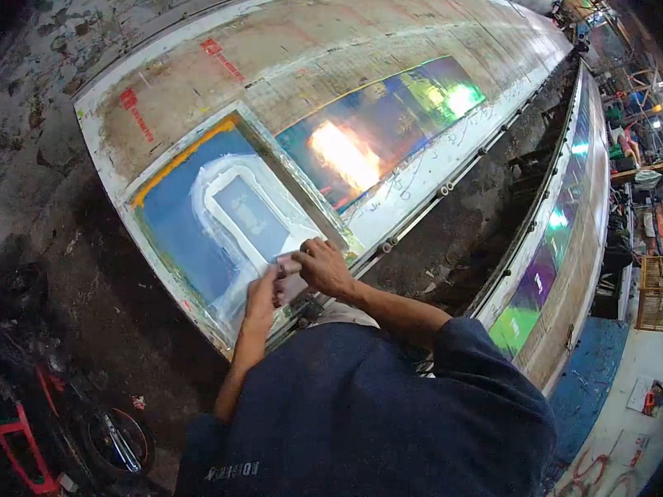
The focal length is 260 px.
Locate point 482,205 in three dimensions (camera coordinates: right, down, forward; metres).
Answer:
(1.205, -0.349, 1.755)

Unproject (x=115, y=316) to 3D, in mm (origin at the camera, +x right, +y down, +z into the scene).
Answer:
(-1283, 393, 1066)

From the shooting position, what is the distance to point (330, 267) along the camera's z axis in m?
0.515

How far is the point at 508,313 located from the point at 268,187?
104.2cm

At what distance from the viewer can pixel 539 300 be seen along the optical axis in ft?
3.066

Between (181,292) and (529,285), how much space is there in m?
1.352

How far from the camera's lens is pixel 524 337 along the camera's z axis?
891 mm

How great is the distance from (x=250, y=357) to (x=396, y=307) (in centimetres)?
29.1

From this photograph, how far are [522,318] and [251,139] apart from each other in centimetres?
127.8

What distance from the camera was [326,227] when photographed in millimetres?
681

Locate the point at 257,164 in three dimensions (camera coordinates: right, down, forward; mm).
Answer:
(-198, -227, 643)

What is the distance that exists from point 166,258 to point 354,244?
0.494 m

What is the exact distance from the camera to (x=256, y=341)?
445 millimetres

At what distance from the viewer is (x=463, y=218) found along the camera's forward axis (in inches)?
67.65

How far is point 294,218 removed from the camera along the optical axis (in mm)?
664

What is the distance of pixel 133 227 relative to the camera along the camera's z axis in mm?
513

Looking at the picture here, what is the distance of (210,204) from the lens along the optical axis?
605mm

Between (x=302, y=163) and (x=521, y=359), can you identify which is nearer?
(x=302, y=163)

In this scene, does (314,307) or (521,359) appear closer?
(314,307)

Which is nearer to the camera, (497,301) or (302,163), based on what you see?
(302,163)

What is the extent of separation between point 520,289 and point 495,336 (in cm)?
24.6
